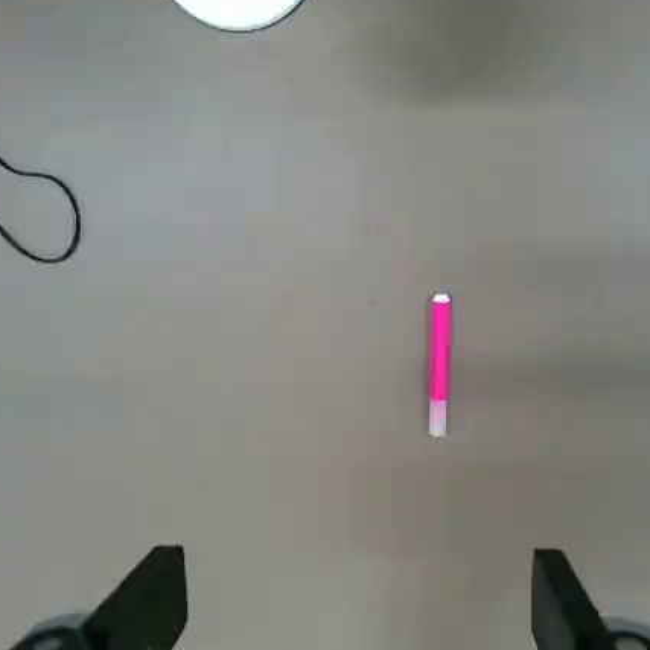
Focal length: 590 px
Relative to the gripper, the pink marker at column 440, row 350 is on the right.
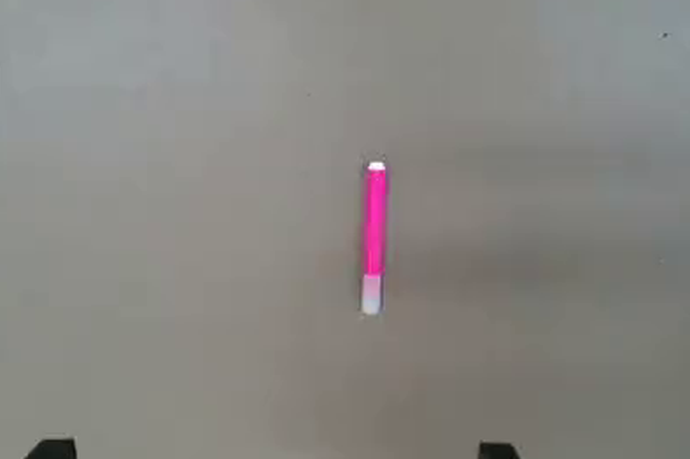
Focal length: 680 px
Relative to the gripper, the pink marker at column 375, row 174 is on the right.
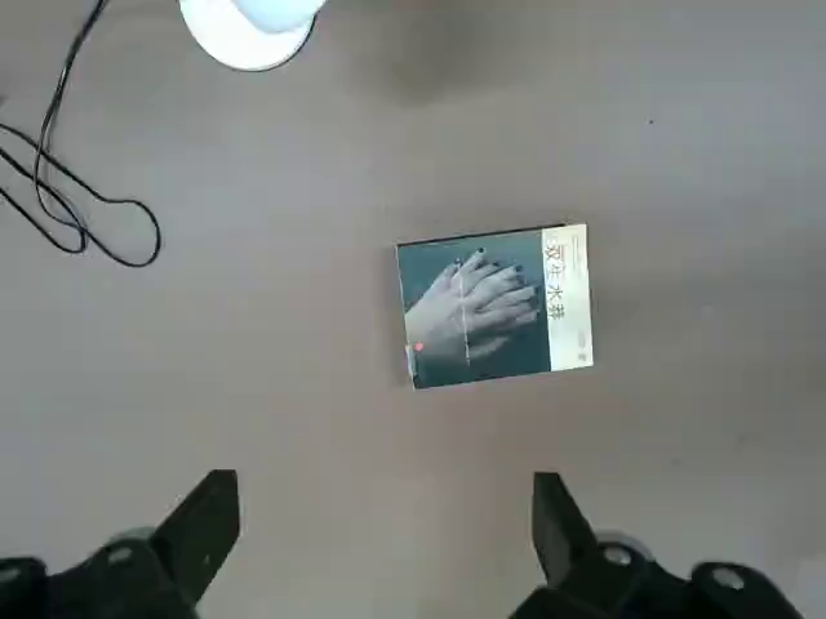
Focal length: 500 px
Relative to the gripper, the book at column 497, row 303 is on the right.
